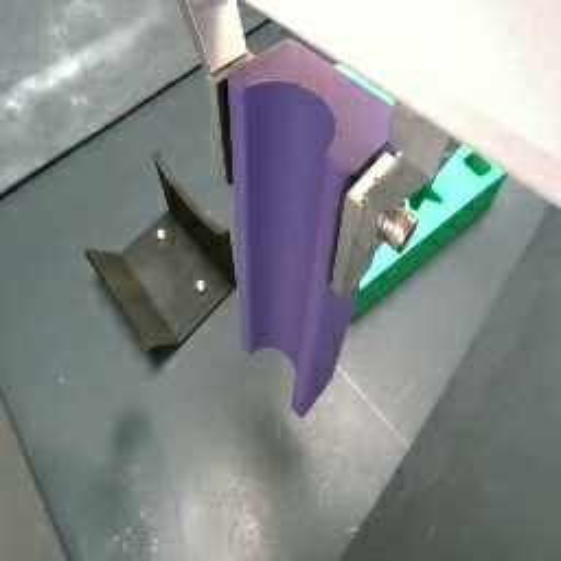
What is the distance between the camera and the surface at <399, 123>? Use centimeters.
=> Roughly 9.3 cm.
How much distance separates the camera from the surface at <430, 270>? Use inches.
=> About 15.2 in from the camera.
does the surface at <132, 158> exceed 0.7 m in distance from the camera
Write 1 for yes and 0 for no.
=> 0
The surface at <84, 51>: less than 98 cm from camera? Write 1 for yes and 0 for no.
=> 1
